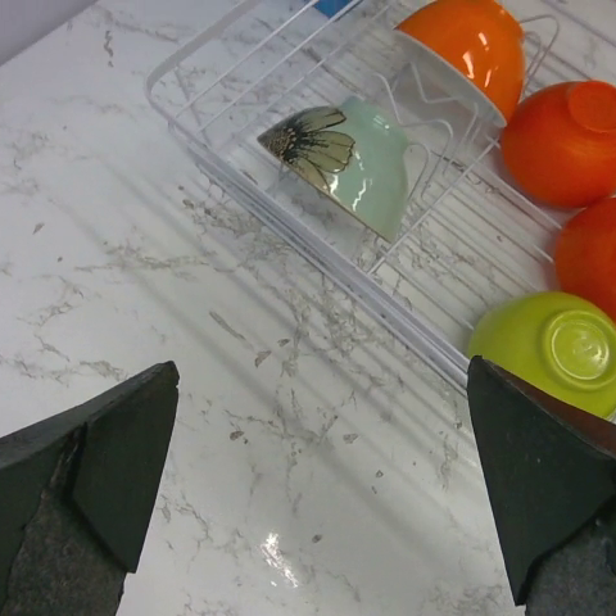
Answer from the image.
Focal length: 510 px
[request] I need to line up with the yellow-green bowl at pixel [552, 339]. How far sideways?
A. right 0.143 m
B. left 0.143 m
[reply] A
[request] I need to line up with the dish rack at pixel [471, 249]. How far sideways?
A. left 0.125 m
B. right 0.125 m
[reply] B
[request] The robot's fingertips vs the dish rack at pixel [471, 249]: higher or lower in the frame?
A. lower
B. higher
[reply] A
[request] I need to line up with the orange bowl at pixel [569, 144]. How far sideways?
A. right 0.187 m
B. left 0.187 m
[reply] A
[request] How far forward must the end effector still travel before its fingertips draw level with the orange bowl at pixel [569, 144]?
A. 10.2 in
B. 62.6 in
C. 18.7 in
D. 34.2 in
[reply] A
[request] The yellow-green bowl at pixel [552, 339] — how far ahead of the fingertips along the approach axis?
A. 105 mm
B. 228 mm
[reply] A
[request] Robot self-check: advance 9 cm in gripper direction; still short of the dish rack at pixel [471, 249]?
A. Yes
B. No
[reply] A
